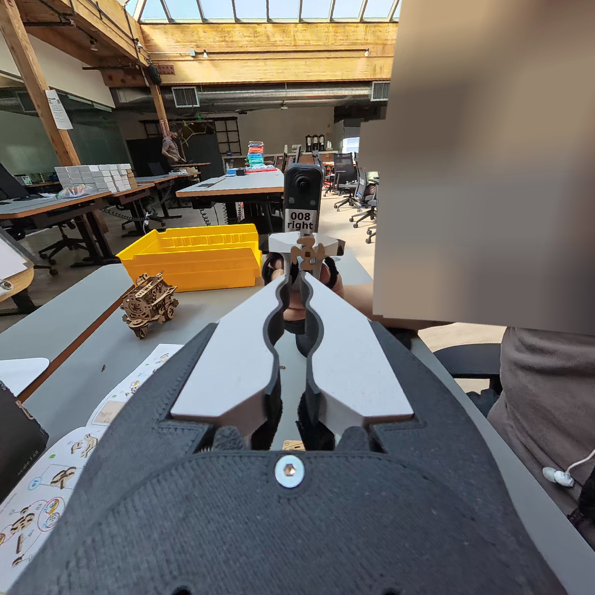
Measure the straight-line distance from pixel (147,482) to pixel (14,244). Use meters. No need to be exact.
0.51 meters
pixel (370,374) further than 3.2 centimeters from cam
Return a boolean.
true
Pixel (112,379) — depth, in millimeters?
360 millimeters
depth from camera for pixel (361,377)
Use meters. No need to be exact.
0.07 meters
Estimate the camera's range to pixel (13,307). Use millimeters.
2088 millimeters
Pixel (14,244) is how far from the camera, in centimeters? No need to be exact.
36 centimeters
